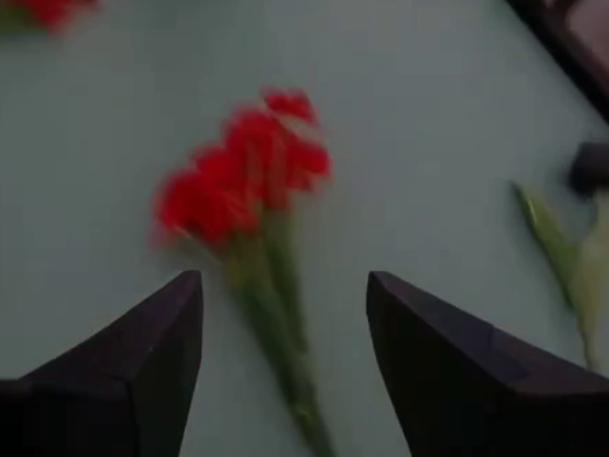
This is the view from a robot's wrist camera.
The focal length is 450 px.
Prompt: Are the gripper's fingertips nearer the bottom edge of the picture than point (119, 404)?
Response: Nope.

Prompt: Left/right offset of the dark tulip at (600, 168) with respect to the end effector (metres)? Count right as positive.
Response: +0.24

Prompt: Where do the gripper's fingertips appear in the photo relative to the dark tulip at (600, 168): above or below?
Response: Below.

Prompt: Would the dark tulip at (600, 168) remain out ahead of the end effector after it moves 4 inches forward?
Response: Yep.

